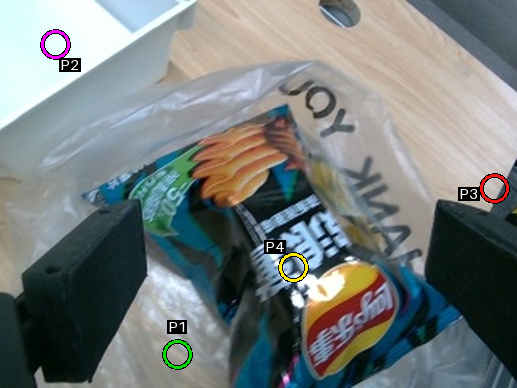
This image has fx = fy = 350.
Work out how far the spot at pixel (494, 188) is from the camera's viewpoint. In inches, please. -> About 13.8 inches.
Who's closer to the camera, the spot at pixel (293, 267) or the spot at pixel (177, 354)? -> The spot at pixel (293, 267) is nearer the lens.
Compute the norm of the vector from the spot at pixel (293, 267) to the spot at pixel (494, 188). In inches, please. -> Approximately 11.5 inches.
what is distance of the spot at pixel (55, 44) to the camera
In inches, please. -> Depth: 11.3 inches.
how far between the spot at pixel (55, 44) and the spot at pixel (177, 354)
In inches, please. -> Estimated: 10.4 inches.
